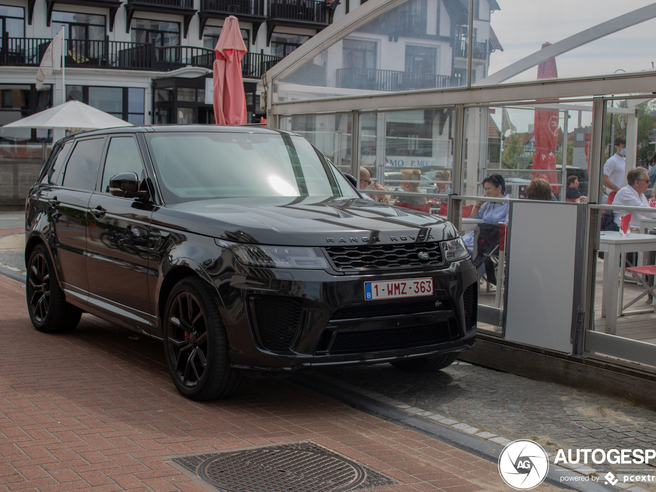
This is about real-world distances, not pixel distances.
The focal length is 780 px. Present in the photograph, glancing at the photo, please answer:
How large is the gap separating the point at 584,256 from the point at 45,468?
13.2ft

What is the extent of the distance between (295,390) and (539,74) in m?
3.15

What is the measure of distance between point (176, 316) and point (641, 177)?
3.39 m

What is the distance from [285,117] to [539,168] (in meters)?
4.01

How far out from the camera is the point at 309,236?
4.79 metres

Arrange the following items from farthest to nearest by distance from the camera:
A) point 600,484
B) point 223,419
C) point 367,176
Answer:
point 367,176 > point 223,419 > point 600,484

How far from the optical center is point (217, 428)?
4670mm

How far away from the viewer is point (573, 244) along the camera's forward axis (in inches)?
231

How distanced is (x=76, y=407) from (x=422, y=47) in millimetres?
4571

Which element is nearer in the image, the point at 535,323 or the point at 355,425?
the point at 355,425

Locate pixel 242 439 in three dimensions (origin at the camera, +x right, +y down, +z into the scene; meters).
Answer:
(-0.50, 1.12, 4.49)

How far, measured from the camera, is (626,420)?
5056mm

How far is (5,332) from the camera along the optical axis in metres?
7.47

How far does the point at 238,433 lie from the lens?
4.61 metres

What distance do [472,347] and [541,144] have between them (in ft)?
6.89

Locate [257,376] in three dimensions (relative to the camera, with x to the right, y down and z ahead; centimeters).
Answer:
(-44, 82, 485)

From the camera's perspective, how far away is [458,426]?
4.87 meters

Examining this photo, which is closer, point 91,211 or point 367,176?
point 91,211

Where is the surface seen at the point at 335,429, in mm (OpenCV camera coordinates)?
(46, 1126, 4779)

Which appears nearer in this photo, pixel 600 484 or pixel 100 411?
pixel 600 484

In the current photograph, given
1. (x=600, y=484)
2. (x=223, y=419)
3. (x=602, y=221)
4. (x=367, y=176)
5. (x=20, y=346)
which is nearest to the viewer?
(x=600, y=484)

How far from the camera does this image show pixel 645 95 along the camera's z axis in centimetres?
549

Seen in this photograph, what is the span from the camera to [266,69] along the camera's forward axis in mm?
41764
